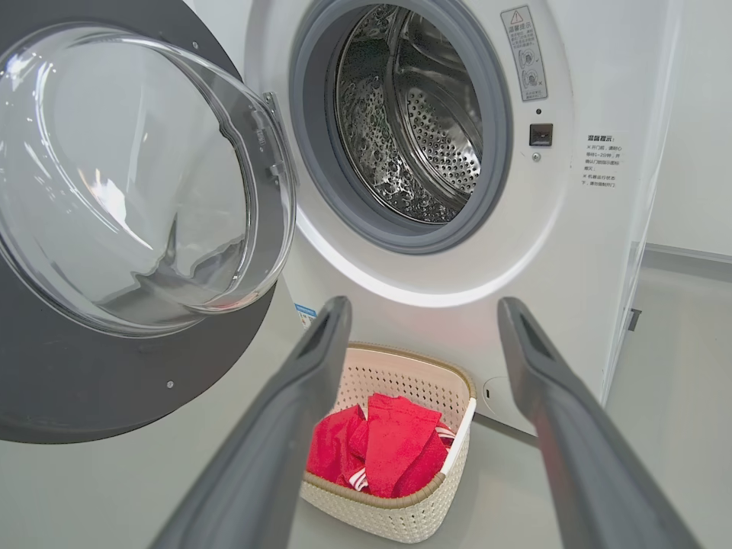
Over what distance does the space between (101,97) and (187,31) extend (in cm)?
13.4

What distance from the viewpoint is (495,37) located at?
0.34 m

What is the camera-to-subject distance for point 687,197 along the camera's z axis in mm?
730

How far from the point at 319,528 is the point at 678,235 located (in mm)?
933

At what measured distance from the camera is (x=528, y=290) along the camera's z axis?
15.77 inches

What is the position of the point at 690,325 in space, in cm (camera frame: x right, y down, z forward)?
(65.6, 10.1, 67.2)

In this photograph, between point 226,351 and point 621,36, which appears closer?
point 621,36

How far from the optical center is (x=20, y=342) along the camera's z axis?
27.2cm

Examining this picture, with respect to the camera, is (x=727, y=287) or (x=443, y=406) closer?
(x=443, y=406)

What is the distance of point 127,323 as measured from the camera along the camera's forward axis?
1.115 feet

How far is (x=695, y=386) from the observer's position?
0.55m

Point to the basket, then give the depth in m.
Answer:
[394,515], 0.385 m

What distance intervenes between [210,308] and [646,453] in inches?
23.70

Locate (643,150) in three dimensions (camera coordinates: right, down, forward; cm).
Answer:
(22.3, -10.1, 28.3)

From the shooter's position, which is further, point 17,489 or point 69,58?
point 17,489

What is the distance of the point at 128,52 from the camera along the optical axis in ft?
1.13

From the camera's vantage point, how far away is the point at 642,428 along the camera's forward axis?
0.50 meters
